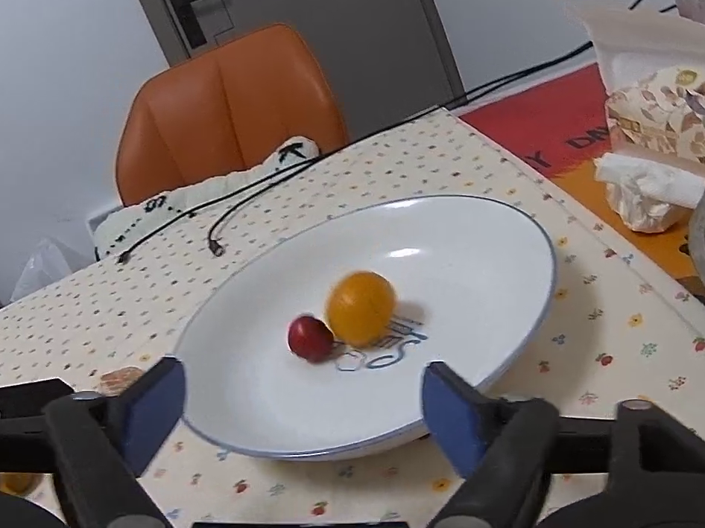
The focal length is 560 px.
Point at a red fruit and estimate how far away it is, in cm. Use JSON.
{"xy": [311, 341], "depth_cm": 28.9}
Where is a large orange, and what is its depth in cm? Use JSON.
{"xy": [361, 304], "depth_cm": 27.7}
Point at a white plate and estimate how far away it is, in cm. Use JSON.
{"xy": [469, 266], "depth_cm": 30.0}
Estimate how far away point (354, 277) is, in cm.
28.5
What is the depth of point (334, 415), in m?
0.257
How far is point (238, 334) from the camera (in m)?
0.327
